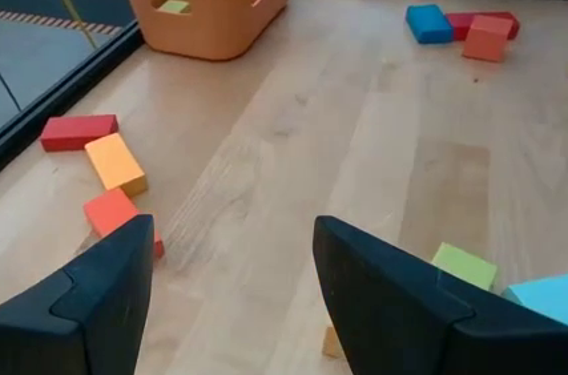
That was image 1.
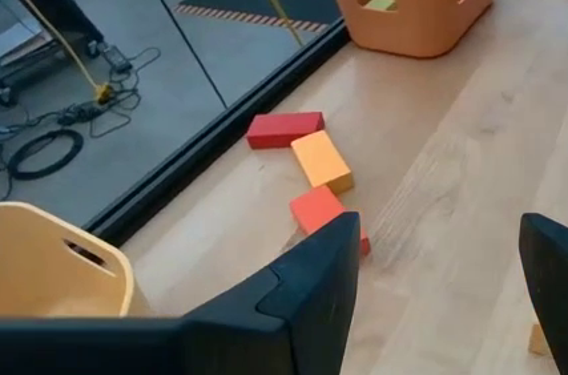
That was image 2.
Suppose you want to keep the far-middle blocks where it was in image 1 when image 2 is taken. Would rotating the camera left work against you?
yes

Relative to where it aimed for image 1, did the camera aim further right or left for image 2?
left

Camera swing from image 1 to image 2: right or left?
left

